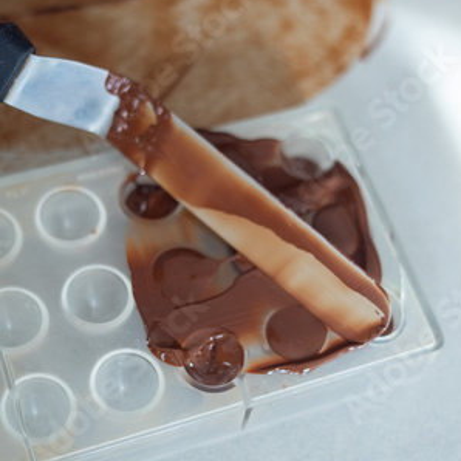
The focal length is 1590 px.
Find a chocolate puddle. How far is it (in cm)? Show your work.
Pixel: (225, 285)
Opposite edges: (150, 350), (348, 174)
Span in the image = √((348 - 150)² + (350 - 174)²) = 265 px
Real span ≈ 10.3 cm
Depth = focal length · real span / span in the image = 1590 · 10.3 / 265 = 61.8 cm
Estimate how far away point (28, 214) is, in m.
0.633
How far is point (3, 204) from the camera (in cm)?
63.2
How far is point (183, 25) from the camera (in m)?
0.720
